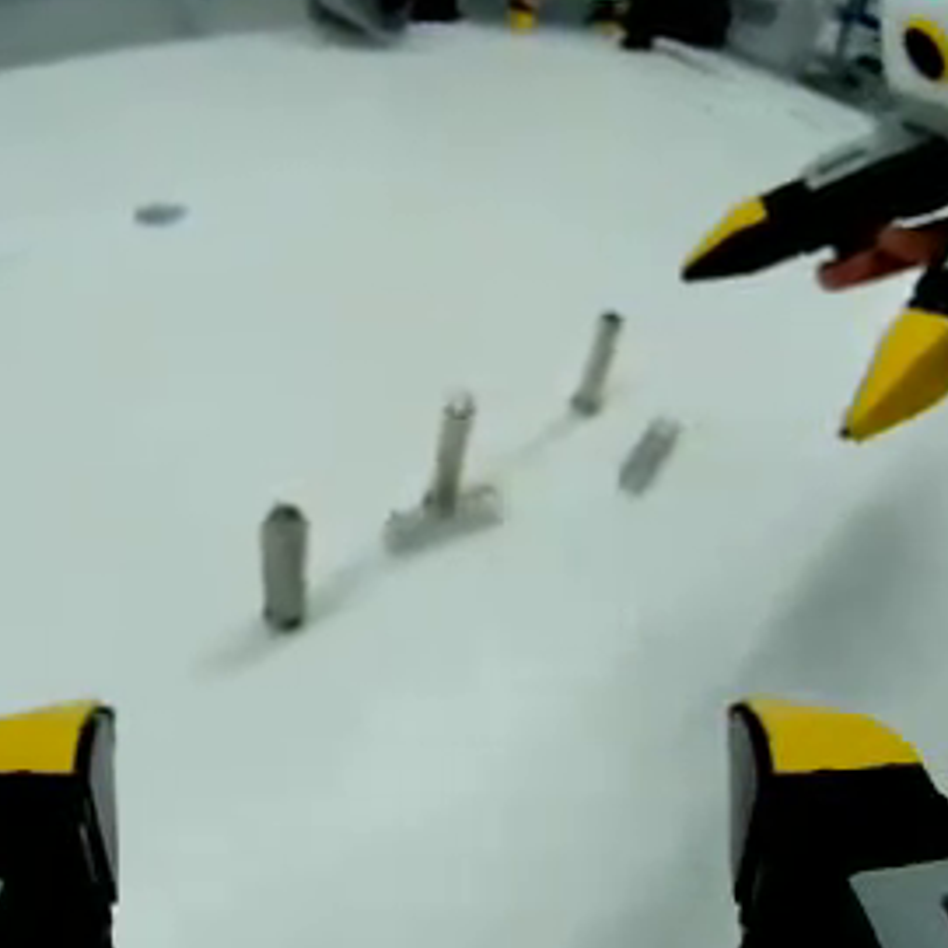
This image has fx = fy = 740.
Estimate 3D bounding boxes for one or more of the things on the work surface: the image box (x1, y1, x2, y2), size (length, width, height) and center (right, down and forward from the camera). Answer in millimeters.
small metal cylinder: [259, 504, 308, 630]; [16, 9, 56]; [-65, 37, 251] mm

